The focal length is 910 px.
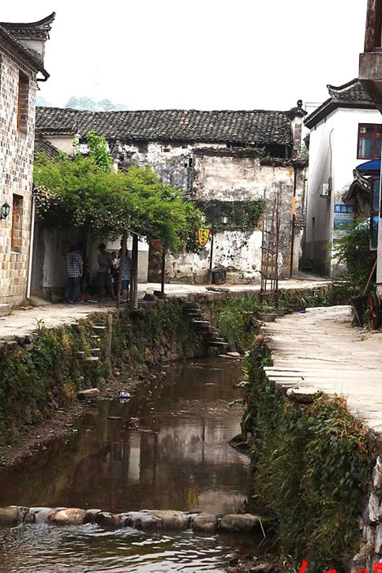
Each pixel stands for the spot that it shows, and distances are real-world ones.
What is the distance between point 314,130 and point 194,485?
108 feet

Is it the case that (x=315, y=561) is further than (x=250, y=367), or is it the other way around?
(x=250, y=367)

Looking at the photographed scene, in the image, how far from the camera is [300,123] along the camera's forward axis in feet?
115

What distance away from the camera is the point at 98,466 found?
1159 cm

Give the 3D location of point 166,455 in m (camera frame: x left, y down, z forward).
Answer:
(0.32, 2.26, 12.34)

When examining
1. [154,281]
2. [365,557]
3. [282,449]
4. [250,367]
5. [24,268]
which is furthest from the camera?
[154,281]

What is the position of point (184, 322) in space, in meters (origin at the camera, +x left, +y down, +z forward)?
(0.18, 0.97, 24.61)

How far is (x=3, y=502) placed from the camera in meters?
9.51

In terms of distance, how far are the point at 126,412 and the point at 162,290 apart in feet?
29.4

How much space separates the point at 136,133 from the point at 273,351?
25.2 meters

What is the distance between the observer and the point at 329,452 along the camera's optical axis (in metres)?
6.07

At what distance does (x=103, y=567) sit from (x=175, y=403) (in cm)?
911

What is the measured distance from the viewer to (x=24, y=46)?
68.2 feet

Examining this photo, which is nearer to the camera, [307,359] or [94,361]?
[307,359]

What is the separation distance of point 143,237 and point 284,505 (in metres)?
14.9

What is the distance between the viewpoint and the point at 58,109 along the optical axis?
120 ft

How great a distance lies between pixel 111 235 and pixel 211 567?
16.1 meters

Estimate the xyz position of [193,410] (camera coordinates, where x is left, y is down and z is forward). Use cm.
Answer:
(-5, 214, 1591)

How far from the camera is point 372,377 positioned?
9185 millimetres

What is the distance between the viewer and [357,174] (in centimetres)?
3372

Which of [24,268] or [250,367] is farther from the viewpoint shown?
[24,268]

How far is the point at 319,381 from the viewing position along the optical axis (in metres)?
8.54

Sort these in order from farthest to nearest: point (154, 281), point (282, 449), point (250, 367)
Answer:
point (154, 281), point (250, 367), point (282, 449)
